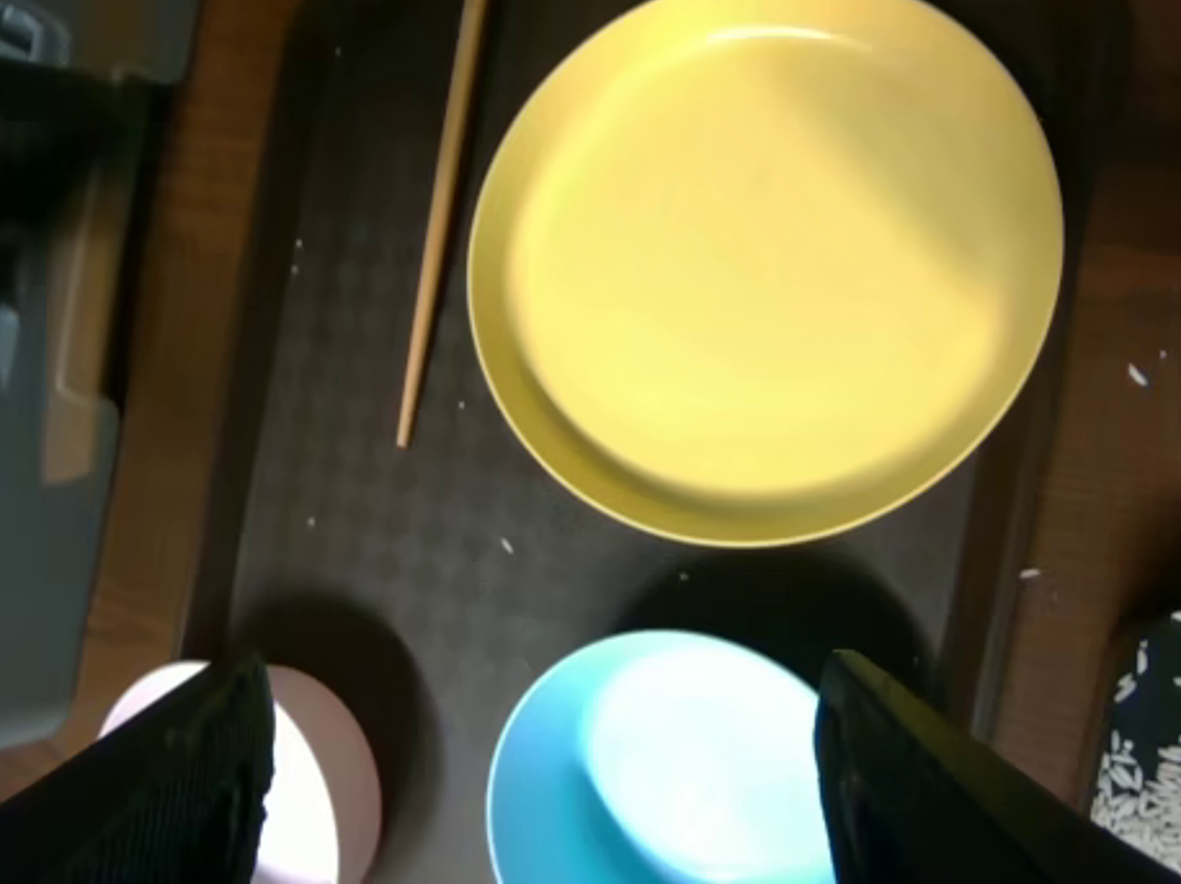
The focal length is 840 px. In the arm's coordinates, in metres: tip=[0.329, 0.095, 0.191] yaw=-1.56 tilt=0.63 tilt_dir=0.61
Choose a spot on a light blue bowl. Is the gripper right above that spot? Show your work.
Light blue bowl: pixel (653, 769)
Where the gripper would land: (764, 568)
Offset right in the picture ≈ -0.037 m
Offset up in the picture ≈ -0.069 m
Picture right, in the arm's axes = (cos(yaw), sin(yaw)) = (cos(-1.56), sin(-1.56)) = (0.011, -1.000)
Picture up, in the arm's axes = (-sin(yaw), cos(yaw)) = (1.000, 0.011)
Move = offset right × picture right + offset up × picture up = -0.037 × (0.011, -1.000) + (-0.069) × (1.000, 0.011) = (-0.069, 0.036) m
Target = tip + move = (0.329, 0.095) + (-0.069, 0.036) = (0.260, 0.131) m
Distance to move = √((-0.069)² + 0.036²) = 0.078 m
Lined up (within 0.02 m)? 0.078 ≥ 0.02, so no
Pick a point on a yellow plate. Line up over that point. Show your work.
Yellow plate: pixel (767, 256)
Where the gripper would land: (764, 568)
Offset right in the picture ≈ 0.003 m
Offset up in the picture ≈ 0.103 m
Picture right, in the arm's axes = (cos(yaw), sin(yaw)) = (cos(-1.56), sin(-1.56)) = (0.011, -1.000)
Picture up, in the arm's axes = (-sin(yaw), cos(yaw)) = (1.000, 0.011)
Move = offset right × picture right + offset up × picture up = 0.003 × (0.011, -1.000) + 0.103 × (1.000, 0.011) = (0.103, -0.002) m
Target = tip + move = (0.329, 0.095) + (0.103, -0.002) = (0.432, 0.093) m
Distance to move = √(0.103² + (-0.002)²) = 0.103 m
Lined up before moving (within 0.02 m)? 0.103 ≥ 0.02, so no
